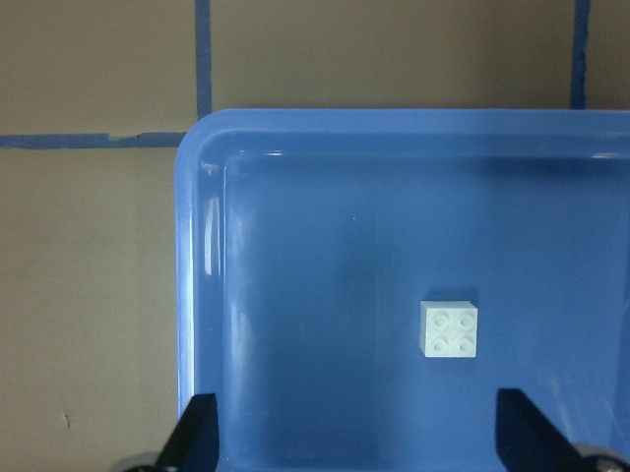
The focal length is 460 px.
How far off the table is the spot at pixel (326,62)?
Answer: 0.0 centimetres
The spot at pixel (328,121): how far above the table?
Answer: 3.1 centimetres
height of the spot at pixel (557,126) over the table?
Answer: 3.1 centimetres
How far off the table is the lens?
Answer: 30.3 centimetres
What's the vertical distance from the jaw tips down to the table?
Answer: 14.8 centimetres
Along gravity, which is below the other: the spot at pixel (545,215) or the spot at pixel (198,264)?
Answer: The spot at pixel (545,215)
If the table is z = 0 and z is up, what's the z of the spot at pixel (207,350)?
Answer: 1.8 centimetres
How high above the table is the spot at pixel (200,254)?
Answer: 2.3 centimetres
